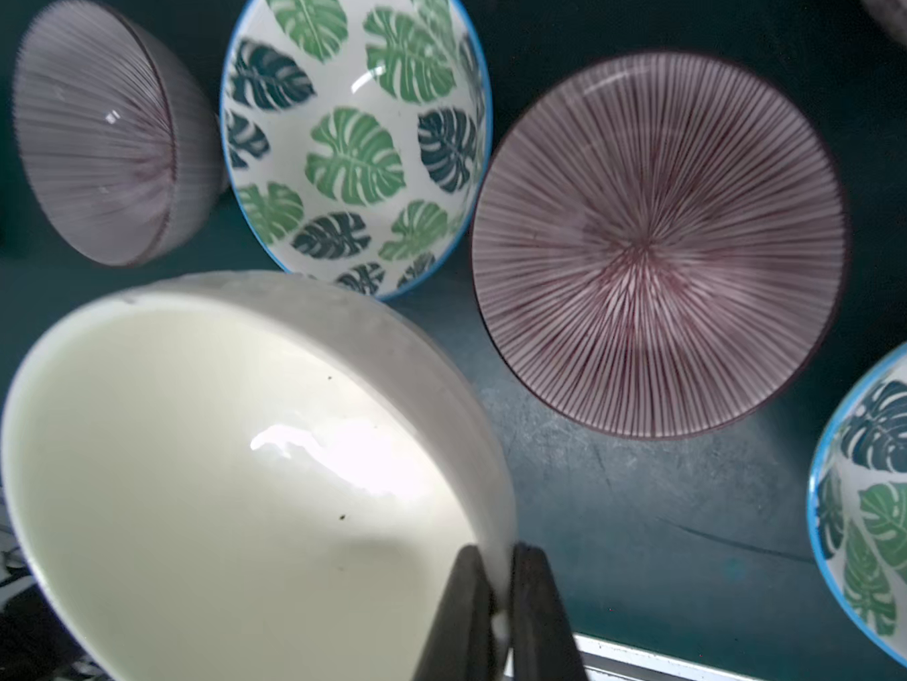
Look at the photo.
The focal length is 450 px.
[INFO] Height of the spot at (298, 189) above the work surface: 36 millimeters.
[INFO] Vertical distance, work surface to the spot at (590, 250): 15 millimeters.
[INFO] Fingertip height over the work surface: 137 millimeters.
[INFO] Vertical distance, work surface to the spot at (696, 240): 16 millimeters.
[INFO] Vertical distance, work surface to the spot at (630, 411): 50 millimeters.
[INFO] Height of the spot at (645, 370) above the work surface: 31 millimeters.
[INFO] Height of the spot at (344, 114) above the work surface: 16 millimeters.
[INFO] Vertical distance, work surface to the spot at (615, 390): 42 millimeters.
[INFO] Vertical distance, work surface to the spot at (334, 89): 20 millimeters.
